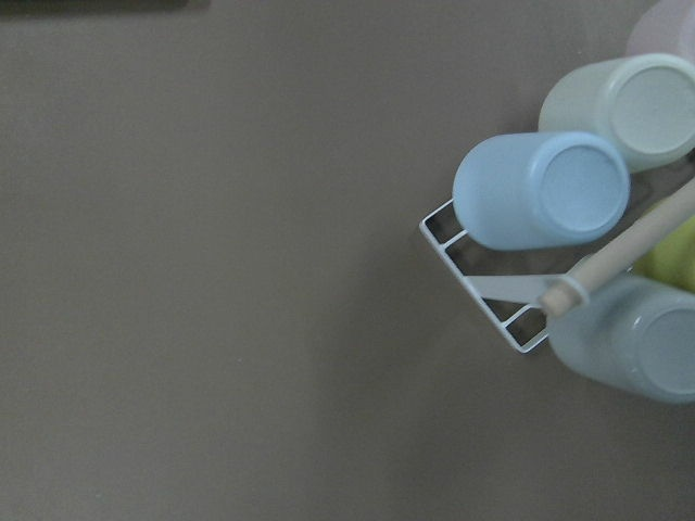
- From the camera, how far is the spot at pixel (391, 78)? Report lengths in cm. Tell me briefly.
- Maybe 37.9cm.
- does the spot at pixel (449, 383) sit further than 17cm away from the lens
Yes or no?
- yes
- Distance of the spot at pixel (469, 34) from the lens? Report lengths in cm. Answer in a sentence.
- Its depth is about 38.2cm.
